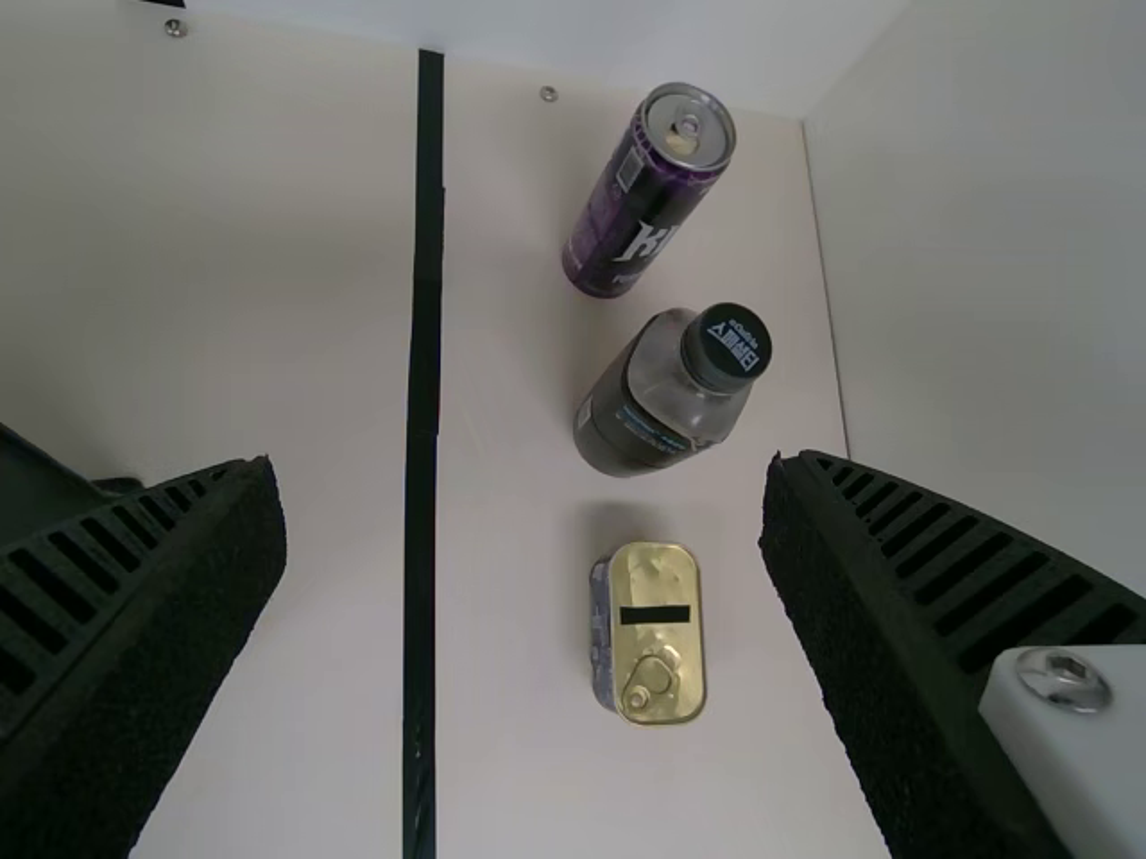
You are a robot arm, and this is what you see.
Quick one: is the can near (636, 208) under 9 centimetres wide? Yes or no?
Answer: yes
How far do you reckon the can near (636, 208) is from the black strip near (425, 358) in cm? Reply in plain English.
Answer: The Euclidean distance from the can near (636, 208) to the black strip near (425, 358) measures 16.2 centimetres.
distance from camera to the can near (636, 208) in cm? Reply in plain English.
Answer: The can near (636, 208) appears at a camera distance of 39.8 centimetres.
